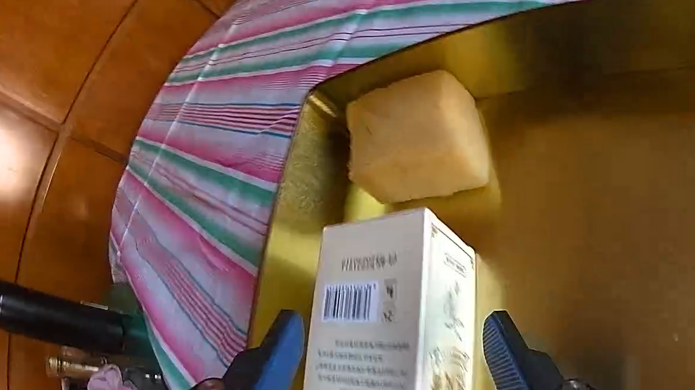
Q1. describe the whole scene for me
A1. A gripper is positioned around a printed carton with a barcode, inside a shiny gold tray. A pale yellow block sits in the tray's corner. The tray rests on a pink, green and white striped cloth, with reddish-brown tiles off to the left.

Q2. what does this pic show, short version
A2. A gripper's two fingers on either side of a white carton in a gold tray, with a yellowish block behind it.

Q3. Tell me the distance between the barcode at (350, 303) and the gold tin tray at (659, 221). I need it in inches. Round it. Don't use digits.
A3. five inches

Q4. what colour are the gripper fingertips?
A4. dark blue

